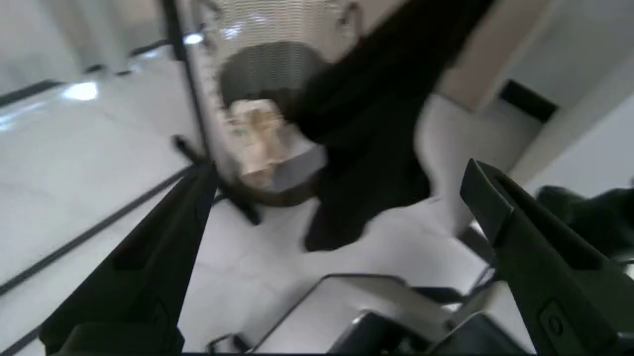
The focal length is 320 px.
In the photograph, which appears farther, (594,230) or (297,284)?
(297,284)

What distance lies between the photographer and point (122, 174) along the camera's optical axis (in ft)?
3.159

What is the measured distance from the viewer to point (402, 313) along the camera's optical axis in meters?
0.581

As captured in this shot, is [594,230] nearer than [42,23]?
Yes

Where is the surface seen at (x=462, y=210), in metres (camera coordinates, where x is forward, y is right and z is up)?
(1.045, 0.480, -0.098)

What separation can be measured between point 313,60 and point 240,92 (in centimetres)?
23.5

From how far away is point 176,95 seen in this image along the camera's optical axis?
3.867 feet

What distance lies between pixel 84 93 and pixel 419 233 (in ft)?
4.044

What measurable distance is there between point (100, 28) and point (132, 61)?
175mm

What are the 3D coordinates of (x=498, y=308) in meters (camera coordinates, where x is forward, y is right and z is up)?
(0.358, 0.206, -0.144)

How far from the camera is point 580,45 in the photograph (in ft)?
3.776

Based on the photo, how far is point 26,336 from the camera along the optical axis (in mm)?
701

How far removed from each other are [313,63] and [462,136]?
0.677 metres

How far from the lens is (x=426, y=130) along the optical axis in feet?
4.071

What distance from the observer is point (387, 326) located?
0.584m

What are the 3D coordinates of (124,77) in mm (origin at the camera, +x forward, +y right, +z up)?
(1193, -713, 385)

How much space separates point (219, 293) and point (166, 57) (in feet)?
3.200

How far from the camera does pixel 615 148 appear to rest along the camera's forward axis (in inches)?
21.76

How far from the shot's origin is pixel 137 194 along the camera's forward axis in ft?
3.059

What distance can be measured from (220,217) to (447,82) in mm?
1036

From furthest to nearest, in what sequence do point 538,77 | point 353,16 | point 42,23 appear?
point 538,77
point 42,23
point 353,16

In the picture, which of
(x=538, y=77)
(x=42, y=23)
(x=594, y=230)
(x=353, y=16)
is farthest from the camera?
(x=538, y=77)

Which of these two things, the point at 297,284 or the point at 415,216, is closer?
the point at 297,284
